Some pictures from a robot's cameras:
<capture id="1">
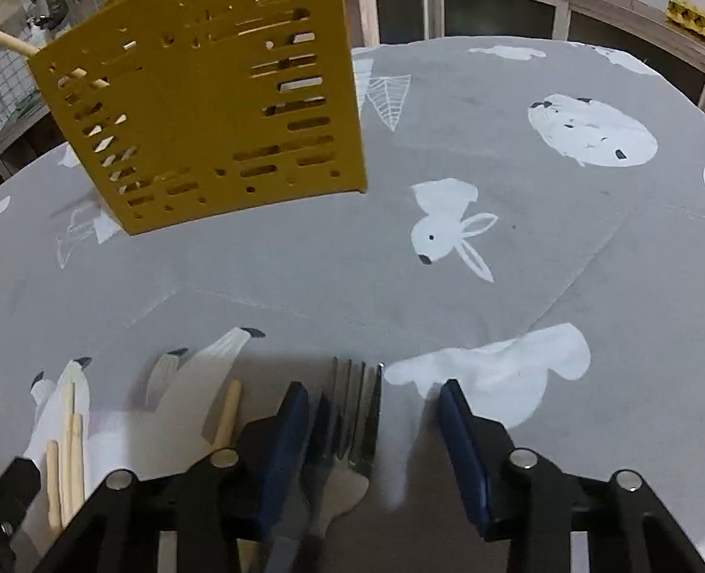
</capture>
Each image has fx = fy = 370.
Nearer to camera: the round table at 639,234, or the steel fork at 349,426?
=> The steel fork is closer to the camera.
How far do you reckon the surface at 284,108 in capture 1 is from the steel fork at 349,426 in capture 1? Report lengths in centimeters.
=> About 13.3 cm, straight-line.
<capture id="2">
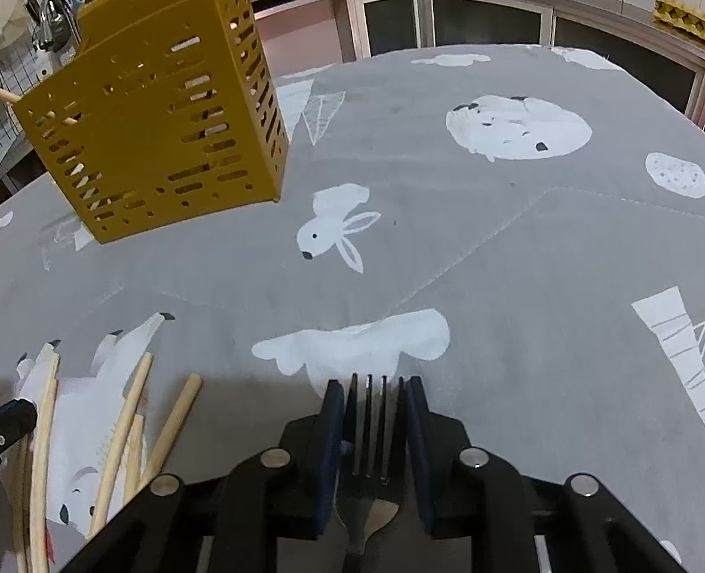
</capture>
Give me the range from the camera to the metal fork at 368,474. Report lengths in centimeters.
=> 10.9 cm from the camera.
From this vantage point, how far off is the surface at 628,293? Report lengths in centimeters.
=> The surface at 628,293 sits about 13.4 cm away.
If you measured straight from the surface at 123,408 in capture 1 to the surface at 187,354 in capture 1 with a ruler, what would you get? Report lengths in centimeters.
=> Around 4.0 cm.
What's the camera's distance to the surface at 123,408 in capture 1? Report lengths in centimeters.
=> Maybe 13.1 cm.
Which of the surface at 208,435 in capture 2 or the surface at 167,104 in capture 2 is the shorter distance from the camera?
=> The surface at 208,435 in capture 2 is closer.
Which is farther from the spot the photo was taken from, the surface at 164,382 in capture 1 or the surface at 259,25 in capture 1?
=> The surface at 164,382 in capture 1 is further.
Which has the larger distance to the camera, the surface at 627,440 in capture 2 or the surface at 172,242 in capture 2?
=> The surface at 172,242 in capture 2, by depth.
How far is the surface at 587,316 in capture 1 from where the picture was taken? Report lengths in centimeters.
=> I'd estimate 12.8 cm.
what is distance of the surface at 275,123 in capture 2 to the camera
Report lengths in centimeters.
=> Close to 22.0 cm.
